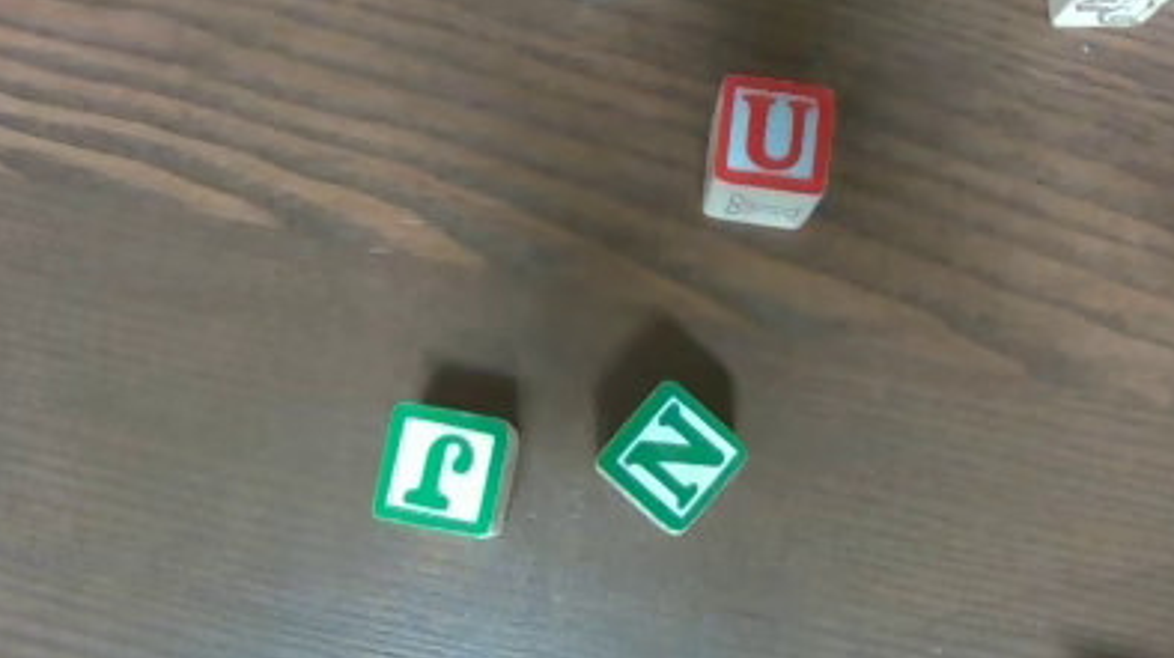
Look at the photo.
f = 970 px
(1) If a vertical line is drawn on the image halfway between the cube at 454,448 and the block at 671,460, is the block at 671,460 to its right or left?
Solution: right
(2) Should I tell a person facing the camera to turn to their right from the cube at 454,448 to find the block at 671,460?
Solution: no
